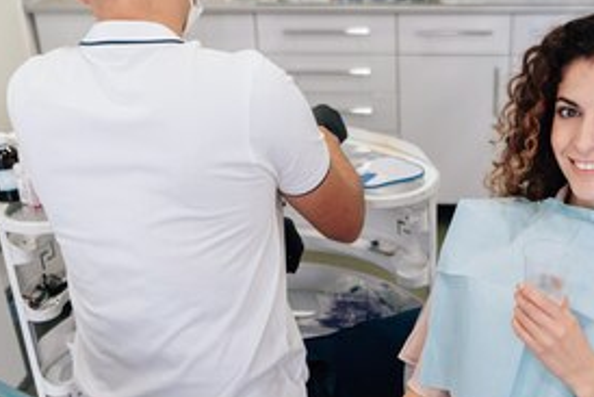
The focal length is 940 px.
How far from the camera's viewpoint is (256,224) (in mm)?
1397

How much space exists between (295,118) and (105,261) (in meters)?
0.34

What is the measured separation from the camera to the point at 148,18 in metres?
1.44

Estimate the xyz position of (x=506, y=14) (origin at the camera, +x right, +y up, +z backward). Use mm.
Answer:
(746, 654, -3372)

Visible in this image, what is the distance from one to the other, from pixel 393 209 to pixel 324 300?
0.34 meters

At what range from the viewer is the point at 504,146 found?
1608 mm

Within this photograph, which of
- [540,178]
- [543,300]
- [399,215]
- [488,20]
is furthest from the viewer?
[488,20]

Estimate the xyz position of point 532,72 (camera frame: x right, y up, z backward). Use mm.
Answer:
(374, 200, -1495)

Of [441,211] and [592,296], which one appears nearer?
[592,296]

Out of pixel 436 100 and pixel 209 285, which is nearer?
pixel 209 285

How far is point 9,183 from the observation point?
6.68 ft

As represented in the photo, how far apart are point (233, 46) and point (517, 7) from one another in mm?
1059

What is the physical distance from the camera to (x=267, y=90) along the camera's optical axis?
1.31 metres

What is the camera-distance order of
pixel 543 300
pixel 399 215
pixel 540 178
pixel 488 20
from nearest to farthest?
1. pixel 543 300
2. pixel 540 178
3. pixel 399 215
4. pixel 488 20

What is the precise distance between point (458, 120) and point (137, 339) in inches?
92.4

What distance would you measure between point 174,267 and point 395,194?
0.69 meters

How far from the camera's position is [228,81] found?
4.26 ft

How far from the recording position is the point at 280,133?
1331mm

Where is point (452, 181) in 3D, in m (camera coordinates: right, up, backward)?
(0.60, 0.07, -3.66)

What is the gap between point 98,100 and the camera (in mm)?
1334

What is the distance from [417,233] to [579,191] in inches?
28.2

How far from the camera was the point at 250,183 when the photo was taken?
135 centimetres

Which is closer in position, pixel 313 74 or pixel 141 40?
pixel 141 40
